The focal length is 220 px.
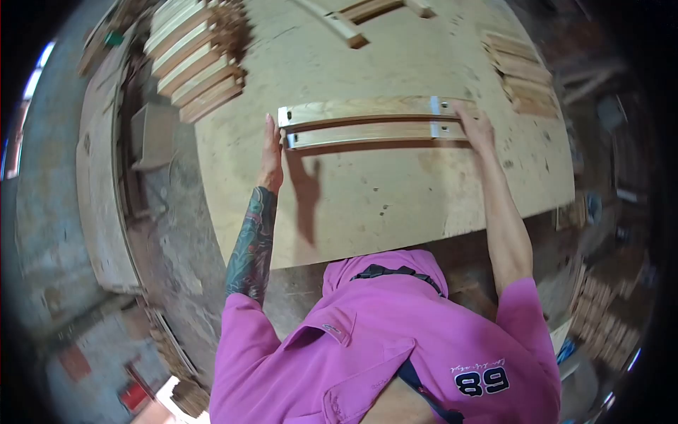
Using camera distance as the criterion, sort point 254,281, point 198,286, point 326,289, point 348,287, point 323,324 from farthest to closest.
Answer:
1. point 198,286
2. point 326,289
3. point 348,287
4. point 254,281
5. point 323,324

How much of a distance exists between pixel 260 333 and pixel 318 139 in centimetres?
39.5

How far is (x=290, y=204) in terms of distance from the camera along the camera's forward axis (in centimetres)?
53.6

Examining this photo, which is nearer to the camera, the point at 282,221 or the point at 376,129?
the point at 376,129

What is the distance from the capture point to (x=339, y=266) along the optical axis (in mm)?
555

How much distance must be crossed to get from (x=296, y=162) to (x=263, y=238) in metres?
0.23

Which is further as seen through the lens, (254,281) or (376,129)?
(376,129)

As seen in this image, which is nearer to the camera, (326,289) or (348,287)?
(348,287)

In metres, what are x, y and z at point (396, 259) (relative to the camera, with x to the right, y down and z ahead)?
(0.156, 0.089, 0.513)

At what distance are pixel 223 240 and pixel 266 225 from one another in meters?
0.30

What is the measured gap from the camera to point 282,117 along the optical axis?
1.398 ft

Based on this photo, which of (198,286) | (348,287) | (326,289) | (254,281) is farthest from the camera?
(198,286)

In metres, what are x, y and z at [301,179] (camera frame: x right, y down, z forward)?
(-0.075, -0.106, 0.521)

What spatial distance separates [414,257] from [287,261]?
335 millimetres

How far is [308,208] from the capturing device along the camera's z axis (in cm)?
53.4

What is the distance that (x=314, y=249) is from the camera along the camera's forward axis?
1.810ft

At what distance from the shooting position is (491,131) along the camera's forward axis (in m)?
0.32

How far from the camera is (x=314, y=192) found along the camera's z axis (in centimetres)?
52.5

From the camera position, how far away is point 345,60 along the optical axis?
44.7 cm

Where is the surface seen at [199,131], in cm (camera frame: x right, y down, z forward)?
(-41.4, -28.5, 53.8)

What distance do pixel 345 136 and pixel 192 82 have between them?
473 mm

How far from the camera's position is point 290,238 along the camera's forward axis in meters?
0.55

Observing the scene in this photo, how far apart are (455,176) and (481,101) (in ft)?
0.79
